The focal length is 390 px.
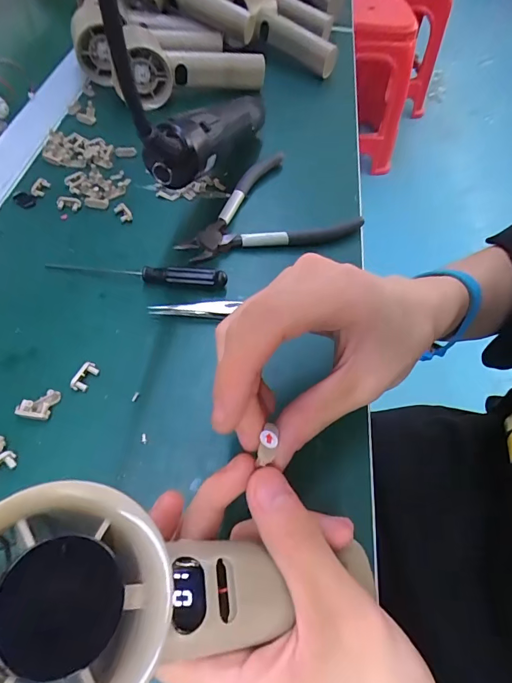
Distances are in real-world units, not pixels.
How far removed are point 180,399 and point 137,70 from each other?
1.123 ft

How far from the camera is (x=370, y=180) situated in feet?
5.315

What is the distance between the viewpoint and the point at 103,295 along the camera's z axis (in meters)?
0.283

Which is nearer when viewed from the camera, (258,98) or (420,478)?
(420,478)

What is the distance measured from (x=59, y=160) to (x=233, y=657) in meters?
0.383

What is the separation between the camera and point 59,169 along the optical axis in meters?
0.345

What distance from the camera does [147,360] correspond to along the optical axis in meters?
0.258

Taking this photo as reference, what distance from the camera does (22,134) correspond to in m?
0.370

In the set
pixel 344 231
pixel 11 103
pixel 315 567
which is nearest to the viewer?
pixel 315 567

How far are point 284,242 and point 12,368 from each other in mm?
213

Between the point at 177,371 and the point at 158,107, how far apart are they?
0.305m

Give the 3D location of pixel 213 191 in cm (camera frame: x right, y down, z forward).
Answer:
(-3.8, -13.4, 35.0)

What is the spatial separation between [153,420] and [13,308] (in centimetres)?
13.1

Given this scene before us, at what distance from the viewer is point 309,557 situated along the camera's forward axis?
141 mm

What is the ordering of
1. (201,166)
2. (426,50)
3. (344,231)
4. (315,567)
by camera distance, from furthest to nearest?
1. (426,50)
2. (344,231)
3. (201,166)
4. (315,567)

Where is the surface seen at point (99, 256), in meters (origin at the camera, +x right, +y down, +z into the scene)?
(-0.121, -0.065, 0.302)

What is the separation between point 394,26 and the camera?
4.448 ft

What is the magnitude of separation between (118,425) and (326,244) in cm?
21.6

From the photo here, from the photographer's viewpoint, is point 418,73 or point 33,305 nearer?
point 33,305

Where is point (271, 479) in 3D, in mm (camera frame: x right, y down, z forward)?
(6, 55, 156)

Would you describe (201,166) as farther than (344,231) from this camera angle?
No

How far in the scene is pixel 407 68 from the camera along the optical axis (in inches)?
59.75

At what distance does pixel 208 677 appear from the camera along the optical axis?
5.02 inches
